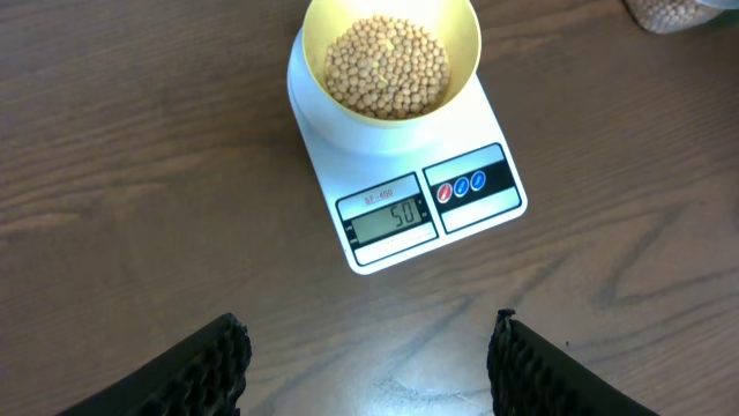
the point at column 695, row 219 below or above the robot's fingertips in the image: above
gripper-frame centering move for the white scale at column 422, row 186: right 3.9 centimetres / down 4.2 centimetres
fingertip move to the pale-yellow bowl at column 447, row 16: right 5.4 centimetres / up 7.8 centimetres / forward 23.5 centimetres
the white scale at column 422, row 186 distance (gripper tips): 21.0 centimetres
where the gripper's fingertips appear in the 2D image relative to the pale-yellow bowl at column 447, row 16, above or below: below
